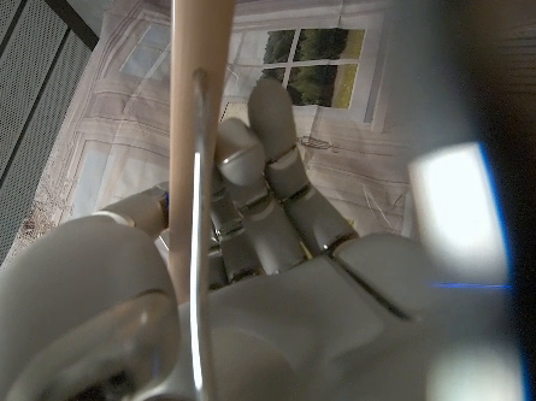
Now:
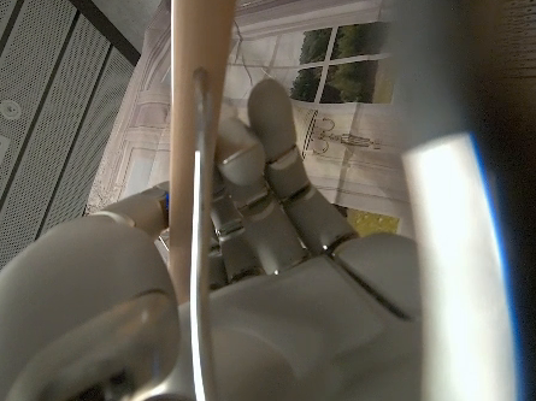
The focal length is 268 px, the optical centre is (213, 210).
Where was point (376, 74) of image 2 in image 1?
[335, 78]
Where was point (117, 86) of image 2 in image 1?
[72, 72]
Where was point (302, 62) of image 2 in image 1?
[266, 61]
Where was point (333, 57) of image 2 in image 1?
[295, 59]
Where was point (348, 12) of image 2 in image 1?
[310, 16]
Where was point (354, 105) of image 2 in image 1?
[315, 108]
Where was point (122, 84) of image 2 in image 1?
[77, 71]
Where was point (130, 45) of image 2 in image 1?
[89, 29]
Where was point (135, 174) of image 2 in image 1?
[88, 168]
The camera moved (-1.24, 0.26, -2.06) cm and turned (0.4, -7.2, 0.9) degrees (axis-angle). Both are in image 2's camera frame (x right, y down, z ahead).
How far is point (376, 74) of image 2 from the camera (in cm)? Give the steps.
Match in image 1: (335, 78)
Lens distortion: small, but non-square pixels can throw off triangulation
Estimated depth ≈ 49.0 cm
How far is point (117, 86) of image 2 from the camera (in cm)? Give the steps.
Match in image 1: (72, 72)
Lens distortion: small, but non-square pixels can throw off triangulation
Estimated depth ≈ 149.3 cm
